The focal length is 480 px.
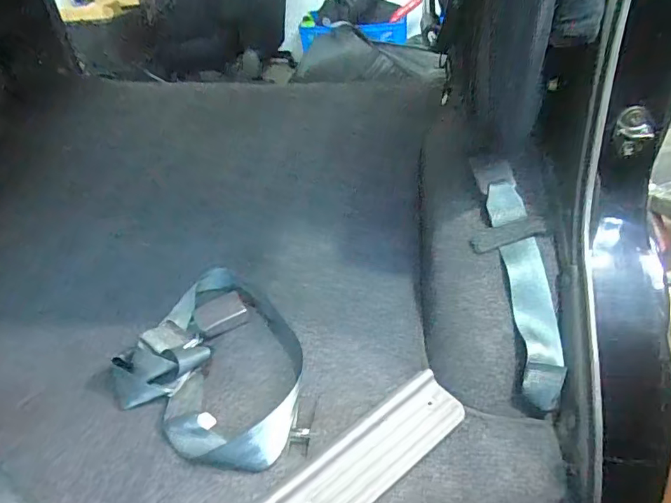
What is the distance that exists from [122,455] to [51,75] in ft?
4.309

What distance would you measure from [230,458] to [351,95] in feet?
3.349

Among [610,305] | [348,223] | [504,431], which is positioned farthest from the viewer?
[348,223]

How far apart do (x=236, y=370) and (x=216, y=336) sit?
0.070m

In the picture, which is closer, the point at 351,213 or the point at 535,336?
the point at 535,336

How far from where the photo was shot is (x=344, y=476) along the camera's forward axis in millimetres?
535

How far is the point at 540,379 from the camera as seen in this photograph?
1.811ft

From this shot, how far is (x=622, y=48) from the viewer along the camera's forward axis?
537 millimetres

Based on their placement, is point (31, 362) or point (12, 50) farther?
point (12, 50)

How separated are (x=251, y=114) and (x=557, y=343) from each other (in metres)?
0.998

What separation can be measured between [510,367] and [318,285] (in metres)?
0.330

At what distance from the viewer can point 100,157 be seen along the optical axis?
4.017 ft

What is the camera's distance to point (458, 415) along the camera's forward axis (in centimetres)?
57.5

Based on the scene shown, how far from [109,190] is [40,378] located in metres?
0.494

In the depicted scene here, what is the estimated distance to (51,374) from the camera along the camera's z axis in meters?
0.672

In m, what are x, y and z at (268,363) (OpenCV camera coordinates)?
(-0.092, 0.154, 0.665)

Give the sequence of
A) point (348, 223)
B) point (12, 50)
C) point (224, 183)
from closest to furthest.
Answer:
point (348, 223) < point (224, 183) < point (12, 50)

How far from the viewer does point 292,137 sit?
121.6cm

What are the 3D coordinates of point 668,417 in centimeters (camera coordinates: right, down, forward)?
(46.4, 23.1, 67.5)

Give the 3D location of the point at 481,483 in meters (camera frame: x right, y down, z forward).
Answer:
(0.160, 0.253, 0.528)

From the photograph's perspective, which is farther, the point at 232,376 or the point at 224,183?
the point at 224,183

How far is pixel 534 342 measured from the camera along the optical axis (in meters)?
0.567

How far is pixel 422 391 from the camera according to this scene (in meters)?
0.598
